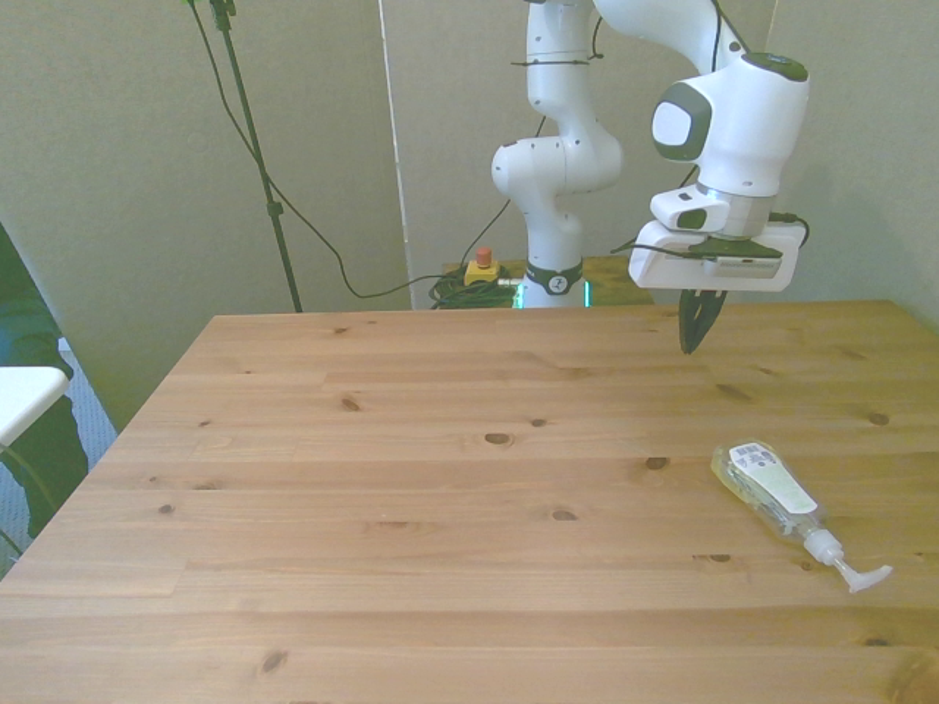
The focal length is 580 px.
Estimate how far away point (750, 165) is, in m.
0.61
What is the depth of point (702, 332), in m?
0.75
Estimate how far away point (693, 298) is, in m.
0.72
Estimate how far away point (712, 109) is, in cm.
63.1
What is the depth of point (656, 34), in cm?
77.8
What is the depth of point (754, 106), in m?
0.59
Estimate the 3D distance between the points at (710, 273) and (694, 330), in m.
0.08
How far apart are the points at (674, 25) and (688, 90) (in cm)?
17.2
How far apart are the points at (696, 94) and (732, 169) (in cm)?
9.7
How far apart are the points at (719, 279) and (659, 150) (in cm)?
17.2
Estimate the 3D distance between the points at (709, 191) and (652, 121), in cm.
12.7
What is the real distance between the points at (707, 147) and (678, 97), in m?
0.07
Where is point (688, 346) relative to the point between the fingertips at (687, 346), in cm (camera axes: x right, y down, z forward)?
-0.3, 0.0, -1.3
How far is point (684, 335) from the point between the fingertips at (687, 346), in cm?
2.6
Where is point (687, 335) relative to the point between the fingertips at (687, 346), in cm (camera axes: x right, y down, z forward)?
-0.9, -1.5, -2.3
